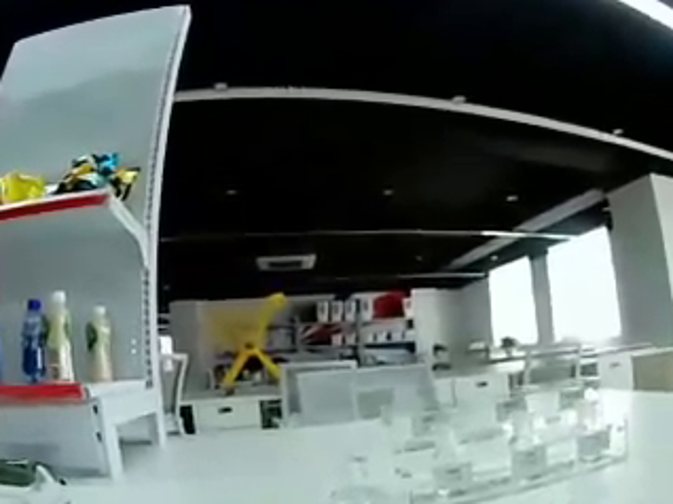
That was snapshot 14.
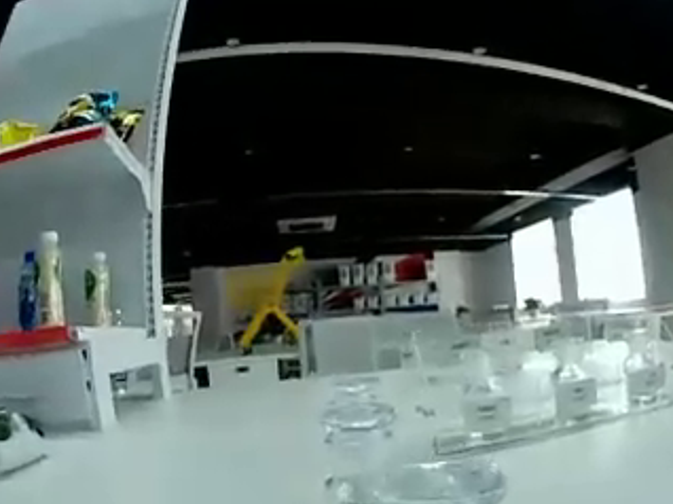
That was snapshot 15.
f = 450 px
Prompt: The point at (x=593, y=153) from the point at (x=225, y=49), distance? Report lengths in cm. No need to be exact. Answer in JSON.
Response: {"result_cm": 405}

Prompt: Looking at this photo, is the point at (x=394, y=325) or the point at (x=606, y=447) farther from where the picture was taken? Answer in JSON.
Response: {"result": "point at (x=394, y=325)"}

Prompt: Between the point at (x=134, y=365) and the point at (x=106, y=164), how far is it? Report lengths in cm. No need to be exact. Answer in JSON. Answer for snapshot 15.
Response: {"result_cm": 41}

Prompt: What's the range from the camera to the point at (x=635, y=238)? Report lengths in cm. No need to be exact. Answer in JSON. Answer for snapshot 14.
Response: {"result_cm": 403}

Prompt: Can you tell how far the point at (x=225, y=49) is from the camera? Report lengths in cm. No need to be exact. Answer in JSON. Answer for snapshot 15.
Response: {"result_cm": 275}

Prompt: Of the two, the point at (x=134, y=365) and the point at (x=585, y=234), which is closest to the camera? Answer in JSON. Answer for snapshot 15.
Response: {"result": "point at (x=134, y=365)"}

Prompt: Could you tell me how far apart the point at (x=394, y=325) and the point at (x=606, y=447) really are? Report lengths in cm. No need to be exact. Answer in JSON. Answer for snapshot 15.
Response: {"result_cm": 100}

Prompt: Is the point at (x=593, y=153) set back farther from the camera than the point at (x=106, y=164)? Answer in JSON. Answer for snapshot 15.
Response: {"result": true}

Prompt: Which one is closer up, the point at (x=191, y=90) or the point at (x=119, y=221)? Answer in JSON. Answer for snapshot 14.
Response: {"result": "point at (x=119, y=221)"}

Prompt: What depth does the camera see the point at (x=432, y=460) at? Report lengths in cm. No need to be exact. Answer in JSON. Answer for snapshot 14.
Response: {"result_cm": 48}

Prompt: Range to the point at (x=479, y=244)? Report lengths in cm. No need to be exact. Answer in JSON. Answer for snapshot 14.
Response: {"result_cm": 583}

